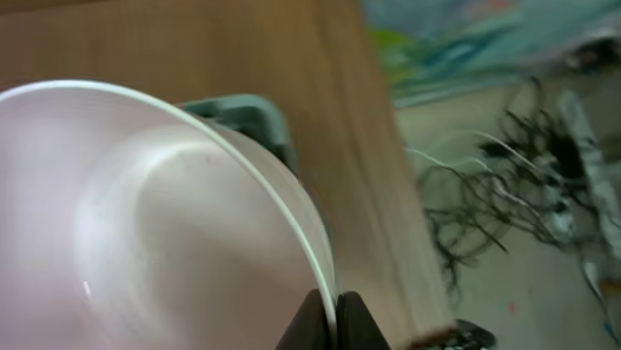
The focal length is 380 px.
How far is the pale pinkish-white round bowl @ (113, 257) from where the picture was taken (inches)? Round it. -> Roughly 6 in.
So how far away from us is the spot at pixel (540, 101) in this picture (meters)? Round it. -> Roughly 1.50 m.
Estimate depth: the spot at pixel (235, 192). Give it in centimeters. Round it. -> Roughly 13 cm.
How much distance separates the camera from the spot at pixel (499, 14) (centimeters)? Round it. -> Roughly 70 cm.
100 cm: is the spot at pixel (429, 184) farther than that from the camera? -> Yes.
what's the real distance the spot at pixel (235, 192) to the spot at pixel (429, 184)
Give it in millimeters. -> Roughly 1356 mm.
